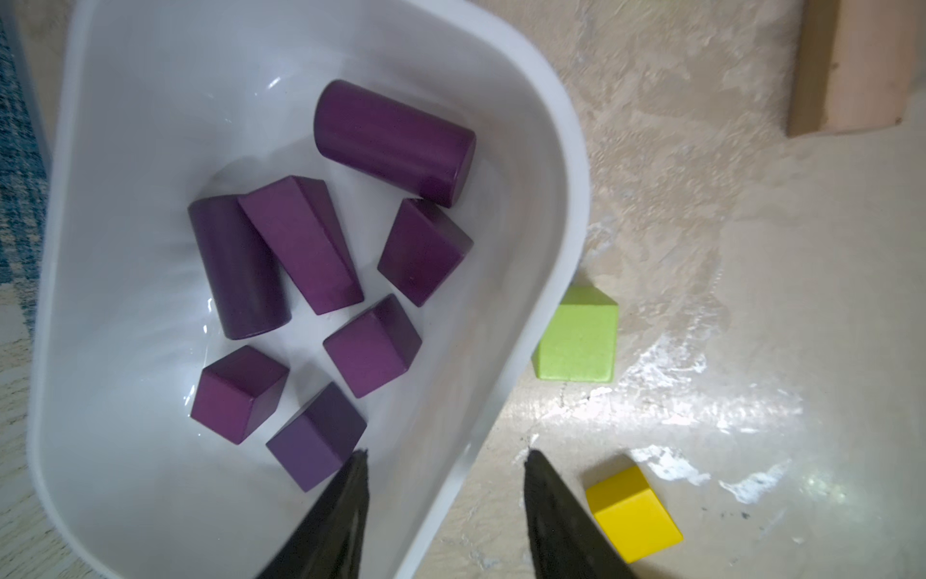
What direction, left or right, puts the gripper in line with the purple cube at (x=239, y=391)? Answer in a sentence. Measured against the claw, the purple cube at (x=239, y=391) lies left.
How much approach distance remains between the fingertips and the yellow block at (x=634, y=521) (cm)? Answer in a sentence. Measured along the approach axis, the fingertips are short of the yellow block at (x=634, y=521) by 2.4 centimeters.
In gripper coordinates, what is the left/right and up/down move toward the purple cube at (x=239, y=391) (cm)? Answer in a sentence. To center the purple cube at (x=239, y=391) on the tool axis, the gripper moves 9.8 centimeters to the left and 2.5 centimeters down.
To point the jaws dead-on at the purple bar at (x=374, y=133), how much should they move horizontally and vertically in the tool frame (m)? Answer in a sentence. The alignment correction needed for the purple bar at (x=374, y=133) in the tool frame is 0.028 meters to the left and 0.079 meters up.
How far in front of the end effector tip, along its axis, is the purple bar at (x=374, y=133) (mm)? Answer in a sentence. The along-axis distance from the fingertips to the purple bar at (x=374, y=133) works out to 72 millimeters.
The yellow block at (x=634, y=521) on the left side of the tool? No.
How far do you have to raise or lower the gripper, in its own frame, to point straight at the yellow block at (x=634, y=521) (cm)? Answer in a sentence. The up/down move of the end effector in its own frame that lines it up with the yellow block at (x=634, y=521) is 7.3 centimeters down.
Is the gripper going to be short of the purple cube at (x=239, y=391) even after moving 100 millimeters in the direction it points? No.
